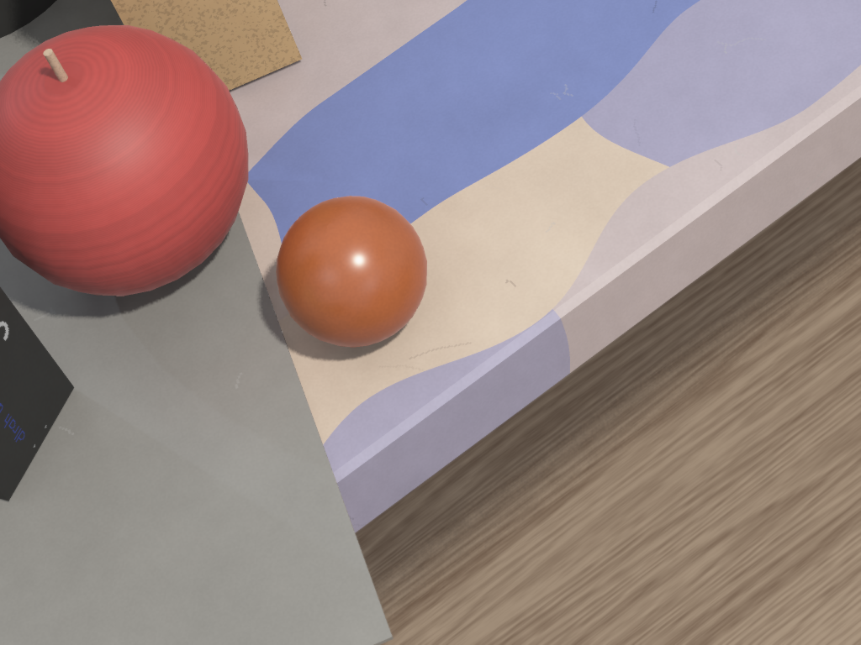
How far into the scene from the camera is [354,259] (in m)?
0.471

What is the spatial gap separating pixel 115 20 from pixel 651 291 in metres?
0.202

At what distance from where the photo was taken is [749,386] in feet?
4.026

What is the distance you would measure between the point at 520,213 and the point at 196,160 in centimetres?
9.1

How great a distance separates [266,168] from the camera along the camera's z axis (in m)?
0.546

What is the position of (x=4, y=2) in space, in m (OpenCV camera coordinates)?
(-0.136, -0.102, 0.594)

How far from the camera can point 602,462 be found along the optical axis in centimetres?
122.2

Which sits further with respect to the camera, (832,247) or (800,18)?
(832,247)

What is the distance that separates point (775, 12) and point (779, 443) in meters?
0.698

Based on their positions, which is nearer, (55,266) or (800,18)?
(55,266)

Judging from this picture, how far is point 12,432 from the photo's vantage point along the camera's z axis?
492 millimetres

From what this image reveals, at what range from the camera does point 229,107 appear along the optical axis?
1.649 feet

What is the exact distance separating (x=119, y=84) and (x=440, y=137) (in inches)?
3.94

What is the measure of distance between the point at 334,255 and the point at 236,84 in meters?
0.113

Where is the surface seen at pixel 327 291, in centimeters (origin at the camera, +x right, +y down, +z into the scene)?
(-2.6, -0.8, 47.2)

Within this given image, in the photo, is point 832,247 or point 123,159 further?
point 832,247

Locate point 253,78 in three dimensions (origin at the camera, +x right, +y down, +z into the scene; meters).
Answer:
(-0.054, -0.074, 0.564)

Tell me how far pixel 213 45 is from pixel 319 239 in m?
0.103

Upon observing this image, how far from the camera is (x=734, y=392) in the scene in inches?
48.33

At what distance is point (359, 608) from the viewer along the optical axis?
1.494 ft

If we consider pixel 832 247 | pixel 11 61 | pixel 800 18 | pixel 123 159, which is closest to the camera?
pixel 123 159

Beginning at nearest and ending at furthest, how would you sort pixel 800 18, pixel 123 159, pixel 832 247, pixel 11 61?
pixel 123 159, pixel 800 18, pixel 11 61, pixel 832 247

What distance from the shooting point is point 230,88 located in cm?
56.4
